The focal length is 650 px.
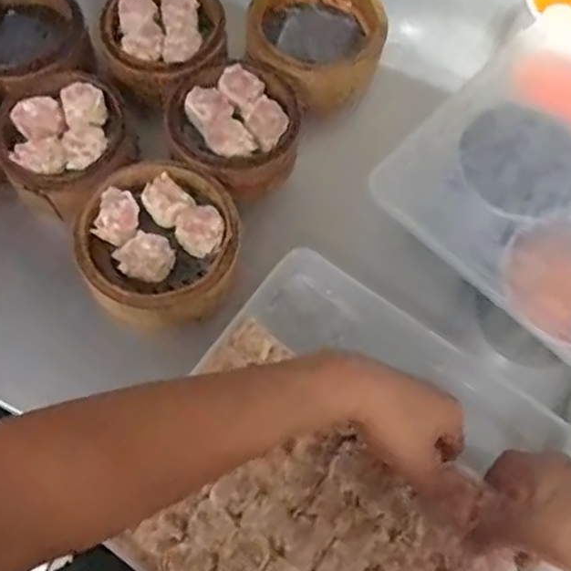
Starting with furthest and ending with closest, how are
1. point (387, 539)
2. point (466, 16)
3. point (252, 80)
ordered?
point (466, 16), point (252, 80), point (387, 539)

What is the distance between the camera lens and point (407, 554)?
50.0cm

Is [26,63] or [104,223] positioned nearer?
[104,223]

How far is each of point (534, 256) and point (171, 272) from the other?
0.313 metres

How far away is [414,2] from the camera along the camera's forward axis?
2.681 feet

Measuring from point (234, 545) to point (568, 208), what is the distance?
0.399 m

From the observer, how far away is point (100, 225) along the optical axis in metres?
0.560

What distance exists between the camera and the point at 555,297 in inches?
21.26

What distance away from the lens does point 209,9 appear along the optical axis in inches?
24.66

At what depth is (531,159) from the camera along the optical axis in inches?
22.55

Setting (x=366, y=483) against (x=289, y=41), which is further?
(x=289, y=41)

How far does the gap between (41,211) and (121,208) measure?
163 mm

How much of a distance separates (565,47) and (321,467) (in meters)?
0.467

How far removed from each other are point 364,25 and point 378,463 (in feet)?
1.431

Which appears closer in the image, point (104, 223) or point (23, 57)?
point (104, 223)

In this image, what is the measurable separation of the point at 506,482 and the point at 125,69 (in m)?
0.497

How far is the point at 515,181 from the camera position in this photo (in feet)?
1.877

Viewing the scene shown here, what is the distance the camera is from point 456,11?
78.7cm

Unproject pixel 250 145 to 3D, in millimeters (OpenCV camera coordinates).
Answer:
(-33, -130, 598)

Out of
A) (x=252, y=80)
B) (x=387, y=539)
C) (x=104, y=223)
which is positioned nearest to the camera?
(x=387, y=539)

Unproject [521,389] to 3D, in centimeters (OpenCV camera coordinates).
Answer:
(22.1, 9.8, 61.4)

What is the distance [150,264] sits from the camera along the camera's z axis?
0.545 meters

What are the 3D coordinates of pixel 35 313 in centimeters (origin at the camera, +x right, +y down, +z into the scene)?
(-29.2, 3.2, 74.7)
